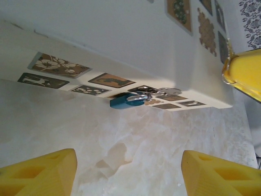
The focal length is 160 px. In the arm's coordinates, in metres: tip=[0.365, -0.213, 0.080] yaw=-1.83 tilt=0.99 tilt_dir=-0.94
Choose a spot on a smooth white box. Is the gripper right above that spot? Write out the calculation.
Smooth white box: pixel (122, 36)
Going straight down, the gripper lands at: (77, 151)
Offset right in the picture: about -0.024 m, ignoring height (the point only appears right of the landing spot because of the viewpoint)
Offset up in the picture: about 0.059 m
Picture right, in the arm's axes = (cos(yaw), sin(yaw)) = (cos(-1.83), sin(-1.83)) = (-0.256, -0.967)
Picture up, in the arm's axes = (-sin(yaw), cos(yaw)) = (0.967, -0.256)
Move = offset right * picture right + offset up * picture up = -0.024 * (-0.256, -0.967) + 0.059 * (0.967, -0.256) = (0.063, 0.008) m
Goal = tip + move = (0.365, -0.213) + (0.063, 0.008) = (0.428, -0.205) m
Distance to move = sqrt(0.063^2 + 0.008^2) = 0.064 m
Lined up (within 0.02 m)? 0.064 >= 0.02, so no
